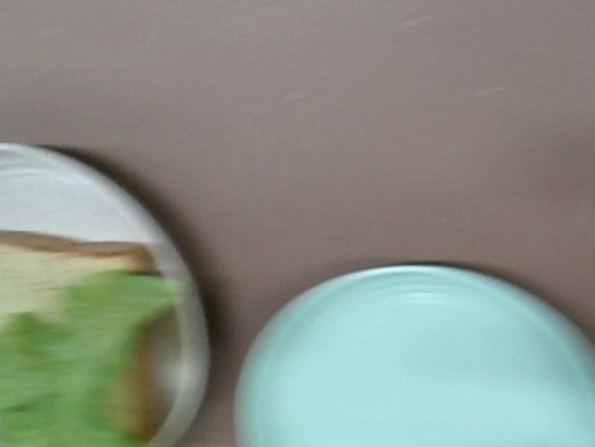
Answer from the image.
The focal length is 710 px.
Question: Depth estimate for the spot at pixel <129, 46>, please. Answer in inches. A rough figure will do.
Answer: The depth is 15 inches.

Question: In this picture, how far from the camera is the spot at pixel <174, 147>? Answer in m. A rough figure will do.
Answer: About 0.39 metres.

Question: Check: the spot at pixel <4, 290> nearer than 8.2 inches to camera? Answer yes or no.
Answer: no

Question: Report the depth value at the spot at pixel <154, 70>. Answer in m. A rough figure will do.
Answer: It's about 0.39 metres away.

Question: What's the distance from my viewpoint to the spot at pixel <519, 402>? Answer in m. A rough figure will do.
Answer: Looks like 0.36 metres.

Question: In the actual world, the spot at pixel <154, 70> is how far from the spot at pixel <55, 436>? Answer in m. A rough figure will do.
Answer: approx 0.22 metres

